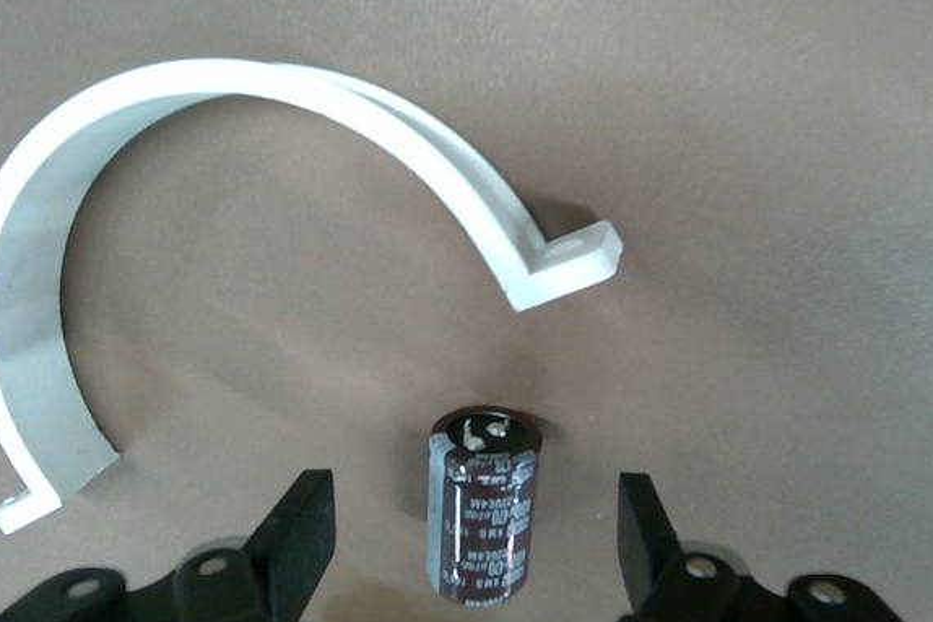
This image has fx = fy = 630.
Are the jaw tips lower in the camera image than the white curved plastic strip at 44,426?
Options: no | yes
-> yes
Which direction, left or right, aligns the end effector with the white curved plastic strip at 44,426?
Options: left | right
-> left
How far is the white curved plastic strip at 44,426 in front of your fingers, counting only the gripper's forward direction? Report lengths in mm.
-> 19 mm.
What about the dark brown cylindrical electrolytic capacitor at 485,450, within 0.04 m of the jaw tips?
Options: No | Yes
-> Yes
